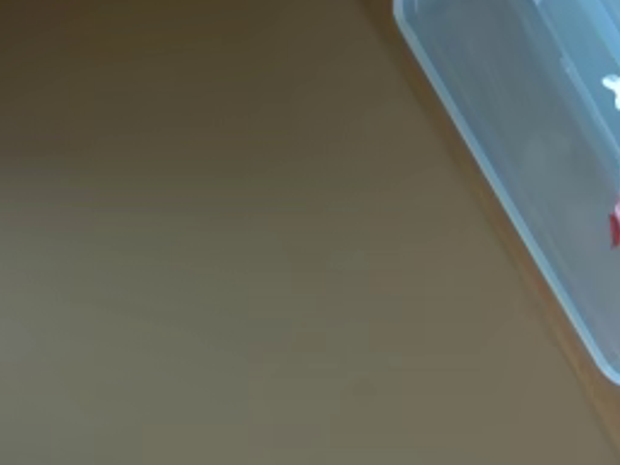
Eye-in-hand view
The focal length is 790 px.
Question: Does the camera see the spot at (365, 449) from a shorter distance than the spot at (582, 83)?
Answer: no

Question: Range to the spot at (78, 434)? Answer in a sentence.
Answer: I'd say 694 mm.

Question: Camera distance of the spot at (297, 230)? Answer in a sentence.
Answer: That's 754 mm.

Question: What is the range offset of the spot at (199, 198) behind the spot at (556, 186)? Tell me briefly.
Answer: 209 mm, approximately.

